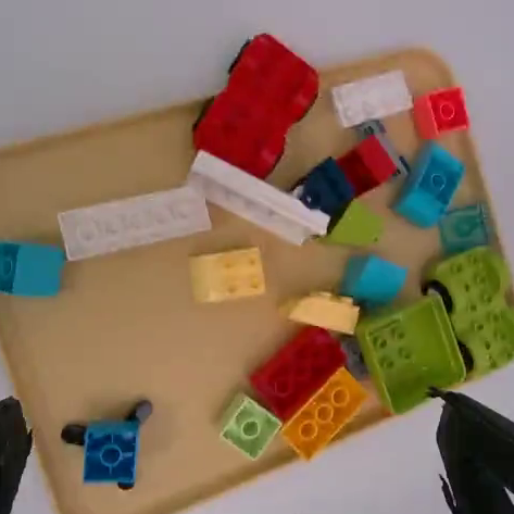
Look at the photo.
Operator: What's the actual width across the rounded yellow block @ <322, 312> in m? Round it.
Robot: 0.02
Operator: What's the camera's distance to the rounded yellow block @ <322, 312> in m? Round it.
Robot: 0.29
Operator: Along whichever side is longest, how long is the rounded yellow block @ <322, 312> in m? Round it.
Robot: 0.05
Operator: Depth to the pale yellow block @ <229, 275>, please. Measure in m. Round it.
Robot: 0.29
